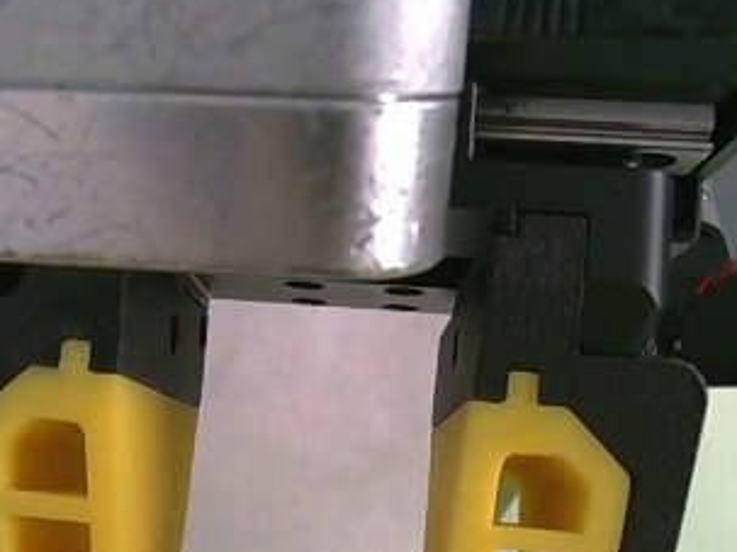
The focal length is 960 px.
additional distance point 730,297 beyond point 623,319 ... 36.1 centimetres
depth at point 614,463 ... 11.0 centimetres
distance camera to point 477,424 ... 11.0 centimetres
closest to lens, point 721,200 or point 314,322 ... point 314,322
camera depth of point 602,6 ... 10.4 centimetres
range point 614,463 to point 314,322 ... 30.6 centimetres
